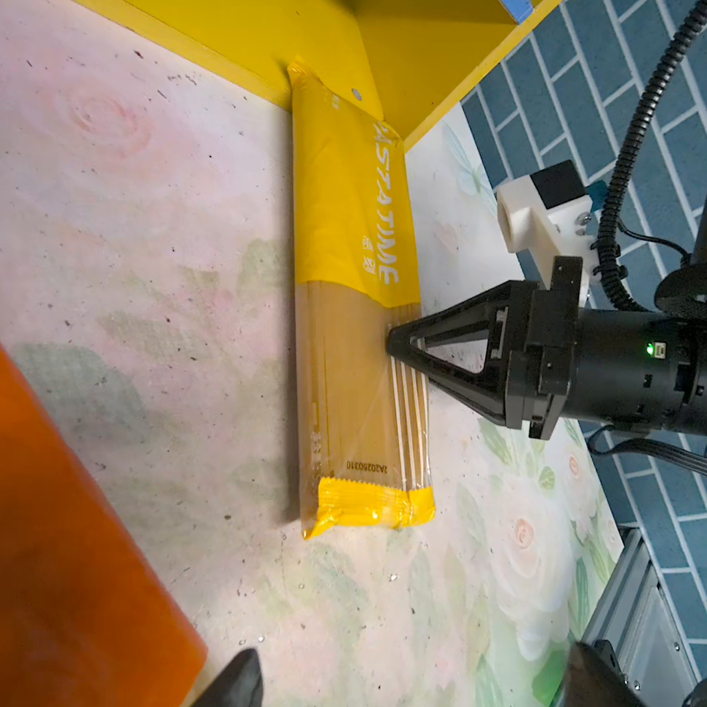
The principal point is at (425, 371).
Output the position of the yellow spaghetti pack relative to the camera: x, y, z in m, axes x right, y down, z forward. (-0.023, 0.032, 0.213)
